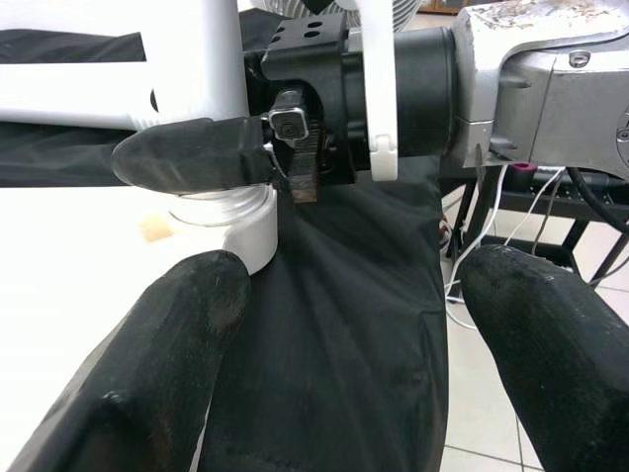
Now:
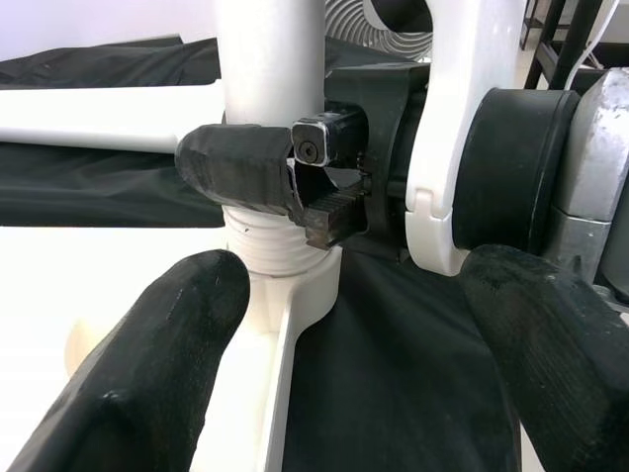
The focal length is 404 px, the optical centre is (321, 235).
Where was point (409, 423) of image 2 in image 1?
[339, 372]
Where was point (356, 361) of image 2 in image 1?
[295, 319]
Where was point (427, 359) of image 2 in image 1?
[362, 317]
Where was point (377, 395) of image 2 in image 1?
[311, 348]
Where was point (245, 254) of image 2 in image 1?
[183, 213]
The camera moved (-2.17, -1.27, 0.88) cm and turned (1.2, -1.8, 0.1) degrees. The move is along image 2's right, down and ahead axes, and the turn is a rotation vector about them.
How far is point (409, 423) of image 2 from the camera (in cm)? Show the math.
Same point in image 1: (339, 372)
Lens distortion: small
Without the rotation = (339, 372) rotated by (-1.2, 1.8, -0.1) degrees = (352, 382)
Parallax in x = 352 - 409 = -57 px
Pixels from centre = 352 - 321 = 31 px
Depth = (focal length * move right - pixels from centre * move ahead) / parallax = (404 * (-2.17) - 31 * 0.88) / (-57) = (-876.68 - 27.28) / (-57) = -903.96 / (-57) = 15.9 cm
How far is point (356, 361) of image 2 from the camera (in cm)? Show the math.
Same point in image 1: (295, 319)
Lens distortion: small
Without the rotation = (295, 319) rotated by (-1.2, 1.8, -0.1) degrees = (308, 328)
Parallax in x = 308 - 356 = -48 px
Pixels from centre = 308 - 321 = -13 px
Depth = (focal length * move right - pixels from centre * move ahead) / parallax = (404 * (-2.17) - (-13) * 0.88) / (-48) = (-876.68 - (-11.44)) / (-48) = -865.24 / (-48) = 18.0 cm
